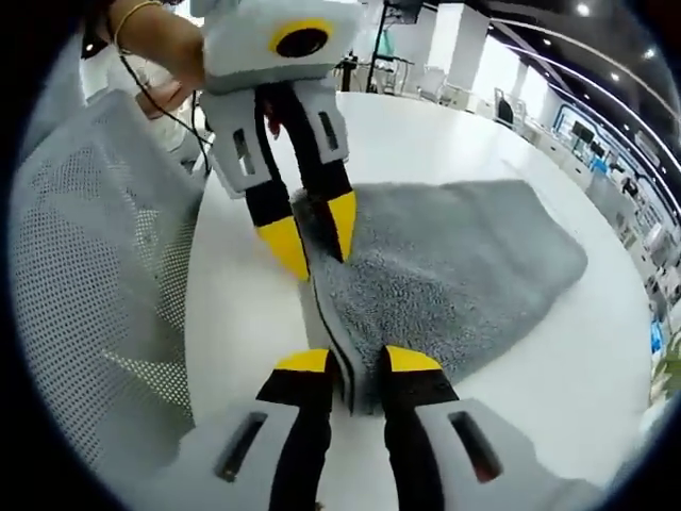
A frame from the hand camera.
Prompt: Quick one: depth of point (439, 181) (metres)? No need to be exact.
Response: About 0.26 m

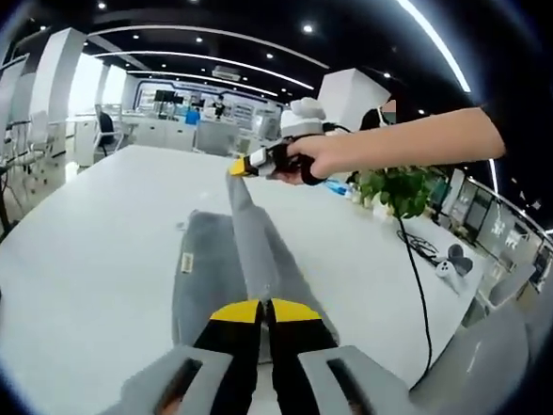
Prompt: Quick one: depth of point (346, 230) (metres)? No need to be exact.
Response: About 0.61 m

